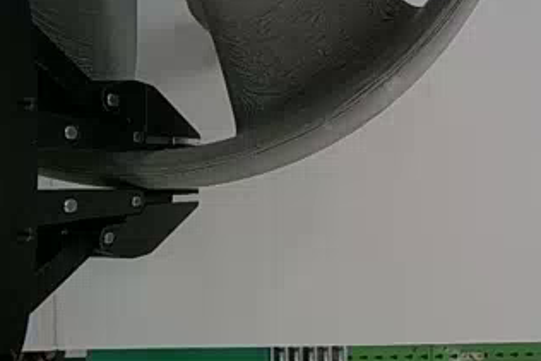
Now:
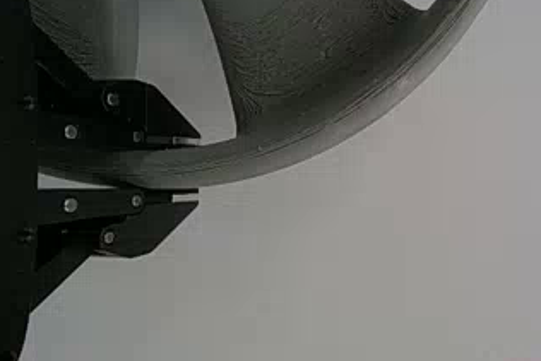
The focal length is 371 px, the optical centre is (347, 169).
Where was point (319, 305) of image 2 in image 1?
[307, 294]
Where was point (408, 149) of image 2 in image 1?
[372, 183]
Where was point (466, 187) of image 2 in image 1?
[413, 210]
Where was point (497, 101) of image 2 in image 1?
[435, 150]
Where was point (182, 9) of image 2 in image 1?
[218, 83]
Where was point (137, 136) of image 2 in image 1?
on the gripper
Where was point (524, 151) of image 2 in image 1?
[455, 185]
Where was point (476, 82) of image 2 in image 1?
[420, 137]
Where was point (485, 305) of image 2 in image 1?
[428, 297]
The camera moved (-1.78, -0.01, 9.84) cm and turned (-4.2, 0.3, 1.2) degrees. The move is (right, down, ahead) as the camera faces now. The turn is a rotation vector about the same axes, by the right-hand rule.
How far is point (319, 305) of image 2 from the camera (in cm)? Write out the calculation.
Same point in image 1: (307, 294)
Lens distortion: small
With the camera's turn undone = (307, 294) rotated by (4.2, -0.3, -1.2) degrees = (308, 265)
Parallax in y = 265 - 305 = -40 px
Pixels from centre = 265 - 169 = 96 px
Depth = (focal length * move down - pixels from centre * move ahead) / parallax = (371 * (-0.01) - 96 * 9.84) / (-40) = (-3.71 - 944.64) / (-40) = -948.35 / (-40) = 23.7 cm
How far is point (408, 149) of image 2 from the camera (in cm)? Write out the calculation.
Same point in image 1: (372, 183)
Lens distortion: small
With the camera's turn undone = (372, 183) rotated by (4.2, -0.3, -1.2) degrees = (370, 155)
Parallax in x = 370 - 408 = -38 px
Pixels from centre = 370 - 347 = 23 px
Depth = (focal length * move right - pixels from centre * move ahead) / parallax = (371 * (-1.78) - 23 * 9.84) / (-38) = (-660.38 - 226.32) / (-38) = -886.7 / (-38) = 23.3 cm
